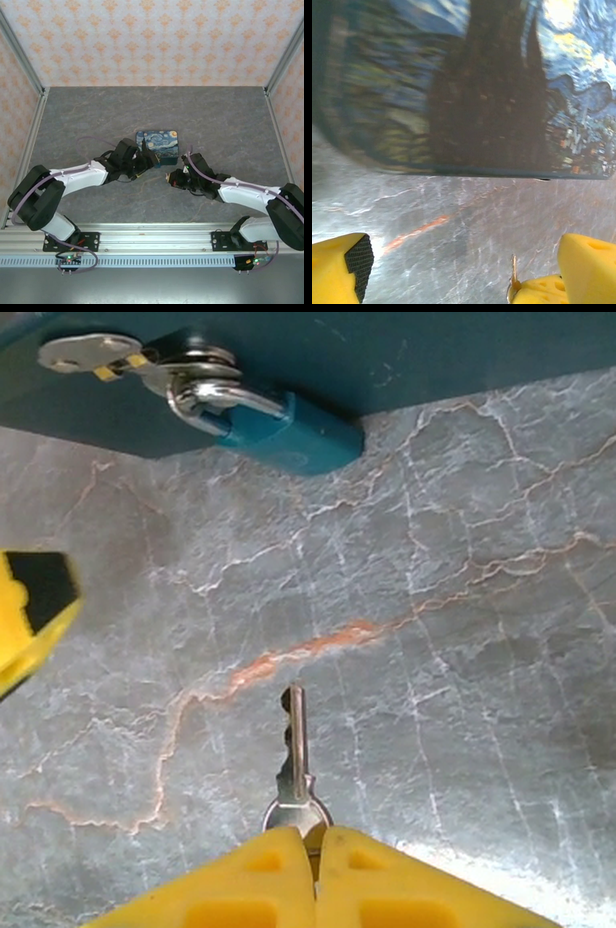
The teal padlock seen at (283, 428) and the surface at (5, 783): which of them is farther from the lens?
the surface at (5, 783)
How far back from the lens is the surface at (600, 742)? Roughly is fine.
11 centimeters
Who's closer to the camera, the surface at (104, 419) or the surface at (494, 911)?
the surface at (494, 911)
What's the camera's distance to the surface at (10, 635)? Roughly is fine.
16 centimeters
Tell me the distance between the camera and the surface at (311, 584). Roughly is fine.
16 centimeters
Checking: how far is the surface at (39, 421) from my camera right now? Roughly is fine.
16 centimeters
